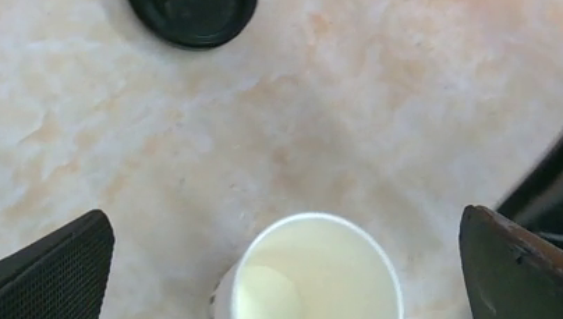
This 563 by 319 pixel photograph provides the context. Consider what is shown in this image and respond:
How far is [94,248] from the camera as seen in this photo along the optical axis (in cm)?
13.5

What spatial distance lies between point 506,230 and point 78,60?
335mm

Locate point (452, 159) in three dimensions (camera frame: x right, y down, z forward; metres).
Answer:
(0.133, 0.000, 0.469)

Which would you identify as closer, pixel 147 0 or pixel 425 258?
pixel 147 0

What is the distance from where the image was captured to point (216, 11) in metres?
0.421

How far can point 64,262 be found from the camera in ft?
0.384

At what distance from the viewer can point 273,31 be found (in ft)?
1.473

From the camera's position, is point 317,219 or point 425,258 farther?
point 425,258

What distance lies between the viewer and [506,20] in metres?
0.530

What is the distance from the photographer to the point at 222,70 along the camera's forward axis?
1.399 ft

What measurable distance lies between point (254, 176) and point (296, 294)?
8.4cm

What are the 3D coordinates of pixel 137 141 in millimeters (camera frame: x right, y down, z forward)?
(-94, -12, 393)

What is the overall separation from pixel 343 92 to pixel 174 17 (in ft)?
0.446

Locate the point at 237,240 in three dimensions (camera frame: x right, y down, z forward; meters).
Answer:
(-0.029, 0.053, 0.397)

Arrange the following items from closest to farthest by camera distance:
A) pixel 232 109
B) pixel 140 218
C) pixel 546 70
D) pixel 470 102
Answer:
1. pixel 140 218
2. pixel 232 109
3. pixel 470 102
4. pixel 546 70

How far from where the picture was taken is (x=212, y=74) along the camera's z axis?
1.389 ft

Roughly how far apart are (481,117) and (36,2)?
1.135ft

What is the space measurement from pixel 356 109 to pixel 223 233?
5.51 inches

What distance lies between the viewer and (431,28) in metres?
0.499

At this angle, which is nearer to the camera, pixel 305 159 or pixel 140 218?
pixel 140 218

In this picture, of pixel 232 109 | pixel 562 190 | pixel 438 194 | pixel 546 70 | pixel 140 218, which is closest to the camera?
pixel 562 190

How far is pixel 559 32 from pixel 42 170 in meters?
0.456

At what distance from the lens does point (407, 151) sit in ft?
1.505
